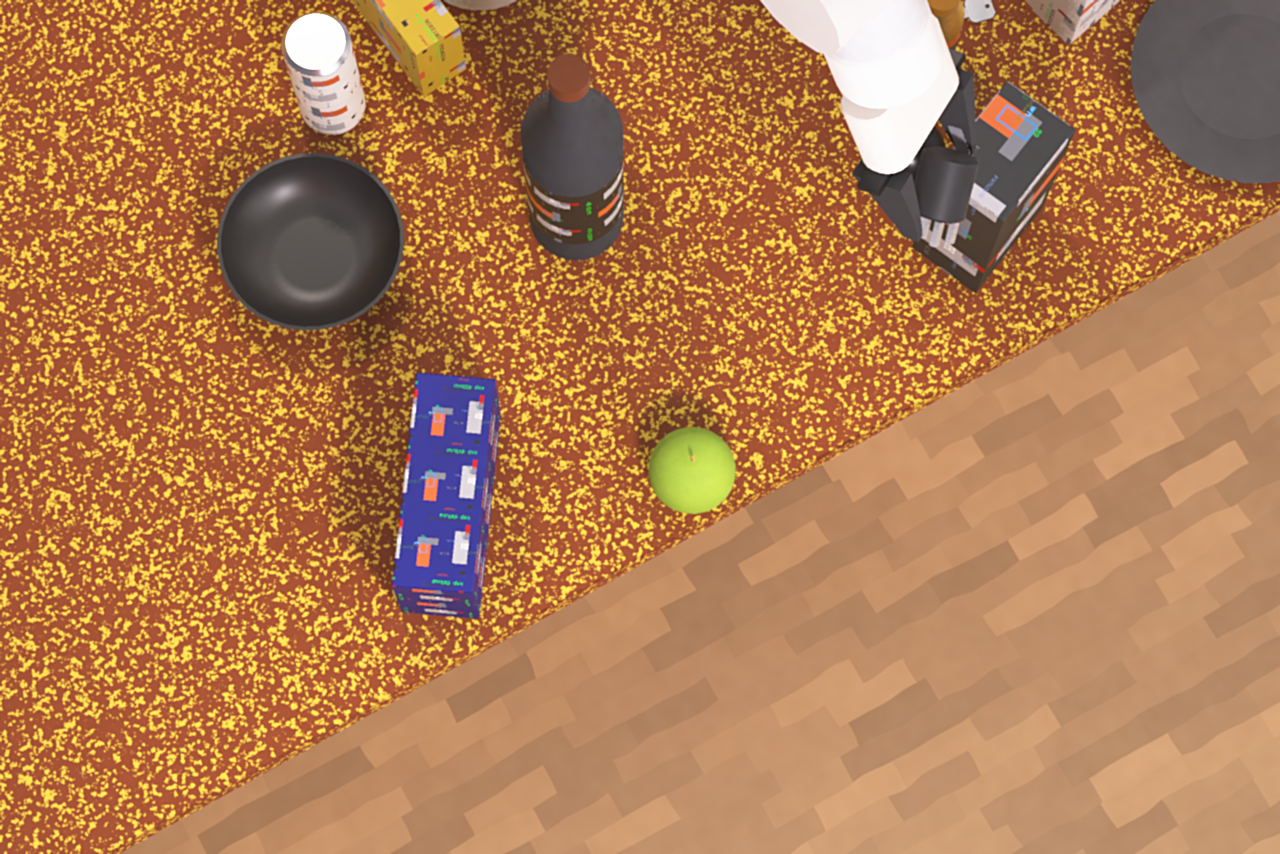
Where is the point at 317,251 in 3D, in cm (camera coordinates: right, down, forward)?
(-25.8, -14.0, 226.2)

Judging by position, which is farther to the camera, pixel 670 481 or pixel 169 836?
pixel 169 836

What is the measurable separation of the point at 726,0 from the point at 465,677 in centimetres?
86.7

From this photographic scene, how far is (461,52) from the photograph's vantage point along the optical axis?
2270mm

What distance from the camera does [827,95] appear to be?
2303 millimetres

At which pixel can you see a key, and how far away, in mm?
(978, 10), 2319 mm

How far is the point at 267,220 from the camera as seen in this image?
2.27m

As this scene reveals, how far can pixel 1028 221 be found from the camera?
2.25 metres

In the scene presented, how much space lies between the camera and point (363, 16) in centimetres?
231.8

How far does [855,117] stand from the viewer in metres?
1.77

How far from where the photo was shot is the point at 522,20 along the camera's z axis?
91.28 inches

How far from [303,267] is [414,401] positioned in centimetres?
19.4

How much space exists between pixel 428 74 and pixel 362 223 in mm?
130

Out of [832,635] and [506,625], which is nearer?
[506,625]

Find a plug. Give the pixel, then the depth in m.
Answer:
(944, 190), 1.881 m

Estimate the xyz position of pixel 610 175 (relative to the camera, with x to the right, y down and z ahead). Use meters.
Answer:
(-0.022, -0.187, 2.112)

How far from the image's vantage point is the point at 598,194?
213.0cm

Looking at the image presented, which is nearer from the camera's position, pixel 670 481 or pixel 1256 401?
pixel 670 481

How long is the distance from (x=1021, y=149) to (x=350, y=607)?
2.034ft
